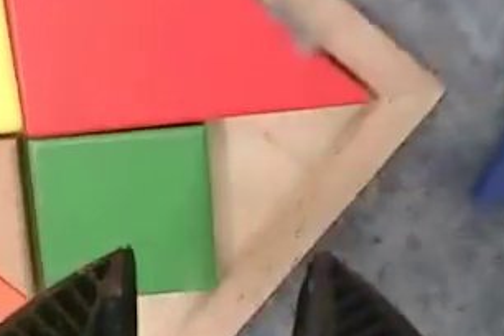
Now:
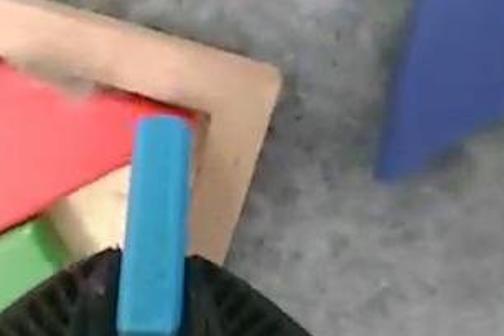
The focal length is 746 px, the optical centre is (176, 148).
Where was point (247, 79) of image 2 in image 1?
[417, 82]
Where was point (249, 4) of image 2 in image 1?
[432, 27]
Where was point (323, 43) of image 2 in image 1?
[471, 80]
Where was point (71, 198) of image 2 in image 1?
[227, 125]
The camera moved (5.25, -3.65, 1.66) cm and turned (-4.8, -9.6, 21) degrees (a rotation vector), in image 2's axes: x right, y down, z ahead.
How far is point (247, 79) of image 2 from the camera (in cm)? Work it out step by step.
In image 1: (417, 82)
Lens distortion: small
Corrected for the turn = (417, 82) rotated by (4.8, 9.6, -21) degrees = (510, -101)
Disparity in x = 510 - 247 = 263 px
Pixels from centre = 510 - 176 = 334 px
Depth = (focal length * move right - pixels from centre * move ahead) / disparity = (746 * 5.25 - 334 * 1.66) / 263 = (3916.5 - 554.44) / 263 = 3362.06 / 263 = 12.8 cm
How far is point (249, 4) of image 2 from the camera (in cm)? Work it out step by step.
In image 1: (432, 27)
Lens distortion: small
Corrected for the turn = (432, 27) rotated by (4.8, 9.6, -21) degrees = (506, -164)
Disparity in x = 506 - 249 = 257 px
Pixels from centre = 506 - 176 = 330 px
Depth = (focal length * move right - pixels from centre * move ahead) / disparity = (746 * 5.25 - 330 * 1.66) / 257 = (3916.5 - 547.8) / 257 = 3368.7 / 257 = 13.1 cm
